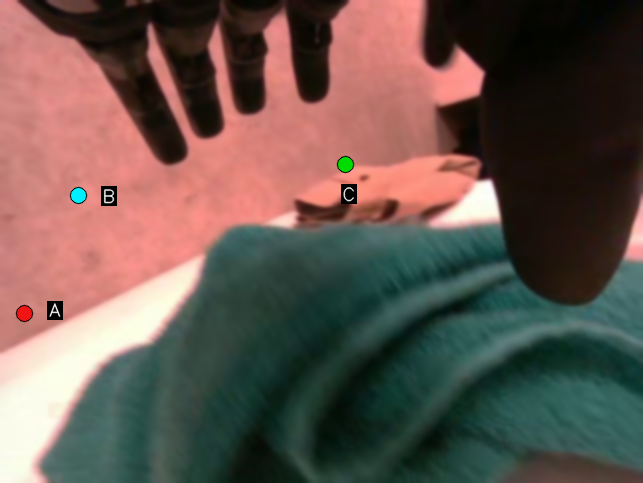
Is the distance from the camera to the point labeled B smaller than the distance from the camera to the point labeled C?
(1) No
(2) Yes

(2) Yes

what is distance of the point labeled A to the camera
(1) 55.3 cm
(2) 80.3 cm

(1) 55.3 cm

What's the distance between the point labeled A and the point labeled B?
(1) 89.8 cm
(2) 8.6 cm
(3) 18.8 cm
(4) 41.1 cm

(3) 18.8 cm

